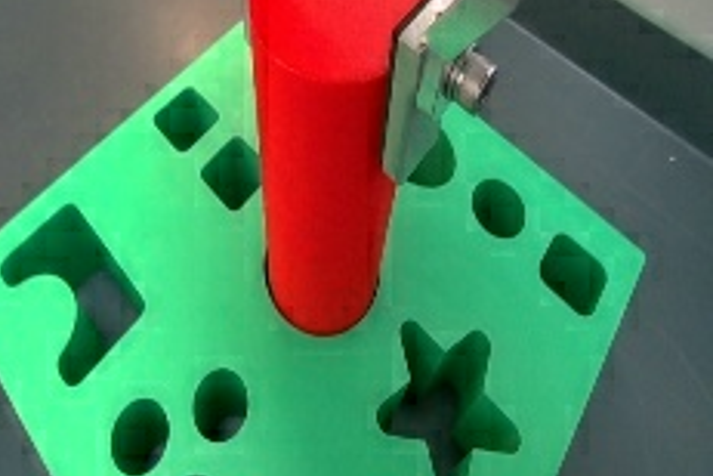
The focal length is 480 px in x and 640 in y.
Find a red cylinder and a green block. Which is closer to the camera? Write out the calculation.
Red cylinder: at (328, 4), depth ≈ 12.8 cm
Green block: at (334, 437), depth ≈ 18.4 cm
Comparison: 12.8 < 18.4
Closer to the camera: red cylinder
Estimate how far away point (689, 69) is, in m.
0.304
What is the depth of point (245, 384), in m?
0.193
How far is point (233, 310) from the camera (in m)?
0.207
